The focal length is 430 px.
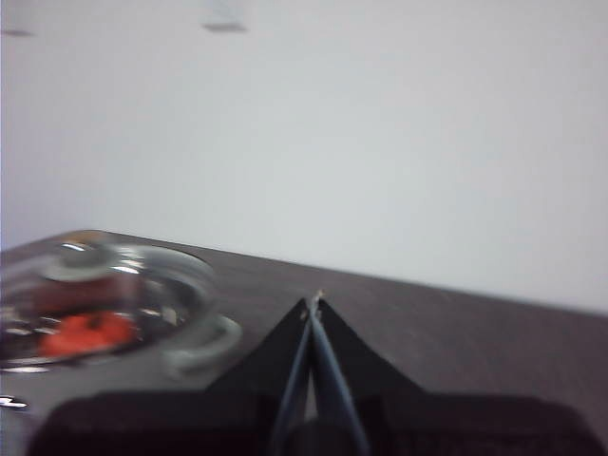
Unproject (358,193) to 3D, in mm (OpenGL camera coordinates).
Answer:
(88, 63, -805)

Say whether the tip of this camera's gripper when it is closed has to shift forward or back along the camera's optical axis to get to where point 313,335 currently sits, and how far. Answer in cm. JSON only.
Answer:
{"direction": "back", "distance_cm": 2.2}

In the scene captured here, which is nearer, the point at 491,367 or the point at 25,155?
the point at 491,367

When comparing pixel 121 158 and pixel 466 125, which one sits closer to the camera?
pixel 466 125

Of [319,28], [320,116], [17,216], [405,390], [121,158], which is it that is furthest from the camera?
[17,216]

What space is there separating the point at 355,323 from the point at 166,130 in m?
0.56

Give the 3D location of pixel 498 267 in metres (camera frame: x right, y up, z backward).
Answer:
(0.328, -0.072, -0.756)

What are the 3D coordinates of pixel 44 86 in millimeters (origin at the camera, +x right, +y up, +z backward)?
(-591, 309, -950)

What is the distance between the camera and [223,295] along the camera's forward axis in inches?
28.78

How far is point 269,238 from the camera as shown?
0.90 metres

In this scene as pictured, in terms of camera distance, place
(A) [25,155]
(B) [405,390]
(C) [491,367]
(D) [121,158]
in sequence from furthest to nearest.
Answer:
(A) [25,155] → (D) [121,158] → (C) [491,367] → (B) [405,390]

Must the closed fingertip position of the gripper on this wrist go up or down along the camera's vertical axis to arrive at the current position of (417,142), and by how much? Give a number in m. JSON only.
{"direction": "up", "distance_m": 0.170}

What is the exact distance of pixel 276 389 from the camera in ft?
0.26

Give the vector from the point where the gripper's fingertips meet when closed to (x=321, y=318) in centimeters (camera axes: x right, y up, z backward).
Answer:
(0.3, 0.2, 2.1)

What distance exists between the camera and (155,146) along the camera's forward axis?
914 mm

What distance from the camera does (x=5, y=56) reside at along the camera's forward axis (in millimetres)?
954

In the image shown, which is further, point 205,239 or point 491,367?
point 205,239

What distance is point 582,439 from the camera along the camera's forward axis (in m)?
0.05

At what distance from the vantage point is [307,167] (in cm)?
82.3

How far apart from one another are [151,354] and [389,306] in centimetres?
45.0

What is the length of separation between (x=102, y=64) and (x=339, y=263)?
63.8 centimetres

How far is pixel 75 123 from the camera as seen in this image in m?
0.95

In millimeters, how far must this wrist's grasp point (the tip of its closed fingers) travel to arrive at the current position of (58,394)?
266

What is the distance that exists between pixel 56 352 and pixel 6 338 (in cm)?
9.9

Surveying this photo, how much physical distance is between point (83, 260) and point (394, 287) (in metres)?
0.55

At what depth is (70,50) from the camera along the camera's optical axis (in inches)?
35.55

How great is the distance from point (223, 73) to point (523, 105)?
526 millimetres
